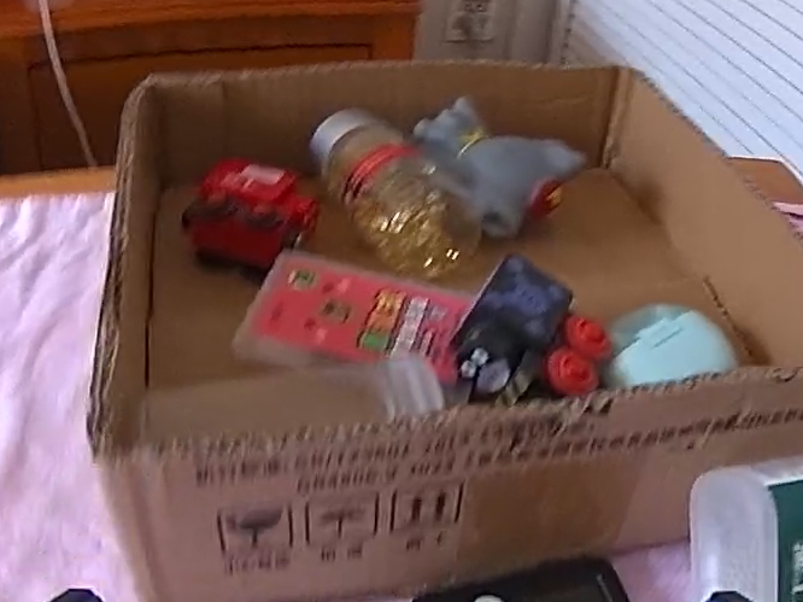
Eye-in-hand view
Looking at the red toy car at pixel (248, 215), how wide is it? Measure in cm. 5.5 centimetres.
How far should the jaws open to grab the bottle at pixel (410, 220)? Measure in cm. 4.0 centimetres.
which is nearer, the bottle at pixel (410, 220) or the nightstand The bottle.
